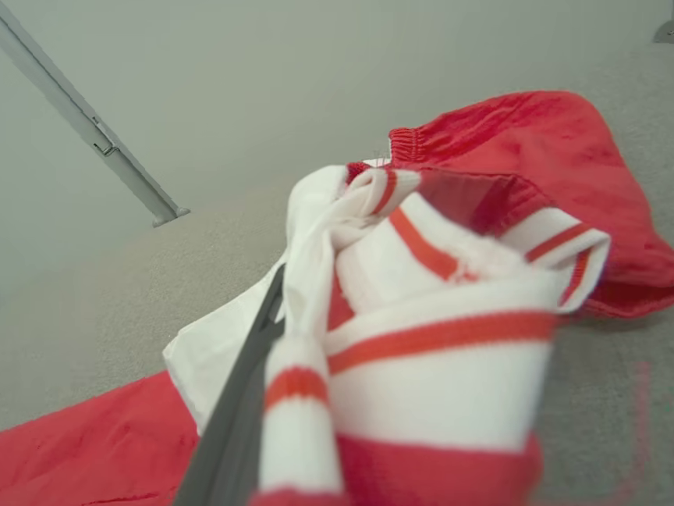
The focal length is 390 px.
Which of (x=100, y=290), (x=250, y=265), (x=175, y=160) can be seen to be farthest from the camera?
(x=175, y=160)

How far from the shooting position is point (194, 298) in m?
0.289

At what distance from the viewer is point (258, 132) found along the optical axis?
2.330ft

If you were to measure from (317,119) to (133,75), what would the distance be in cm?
34.7

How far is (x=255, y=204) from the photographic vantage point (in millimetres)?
348

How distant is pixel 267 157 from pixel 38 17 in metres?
0.467

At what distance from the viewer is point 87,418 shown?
241mm

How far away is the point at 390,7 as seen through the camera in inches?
21.51

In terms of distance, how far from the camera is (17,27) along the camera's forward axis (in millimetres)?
605

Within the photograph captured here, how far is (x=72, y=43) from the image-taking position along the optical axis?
2.031ft

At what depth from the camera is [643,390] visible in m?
0.144

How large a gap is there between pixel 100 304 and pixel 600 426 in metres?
0.389

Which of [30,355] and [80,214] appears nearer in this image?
[30,355]

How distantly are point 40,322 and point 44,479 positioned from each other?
9.94 inches

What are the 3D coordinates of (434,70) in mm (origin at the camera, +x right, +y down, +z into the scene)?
(150, -284, 609)

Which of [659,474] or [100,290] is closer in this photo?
[659,474]

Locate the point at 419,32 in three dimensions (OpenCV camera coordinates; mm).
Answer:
(120, -324, 569)
